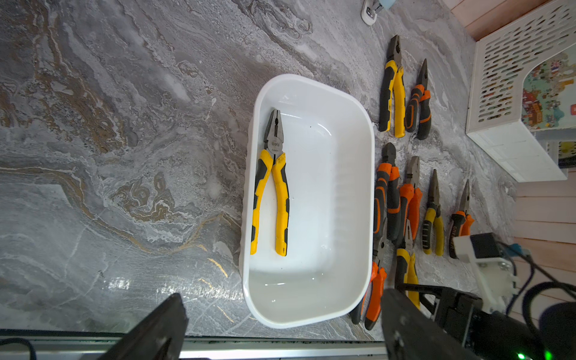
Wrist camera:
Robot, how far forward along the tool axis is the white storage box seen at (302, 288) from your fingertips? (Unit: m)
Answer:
0.114 m.
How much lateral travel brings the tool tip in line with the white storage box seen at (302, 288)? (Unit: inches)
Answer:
Right by 1.0 in.
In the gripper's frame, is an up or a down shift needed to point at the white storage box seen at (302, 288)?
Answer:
Down.
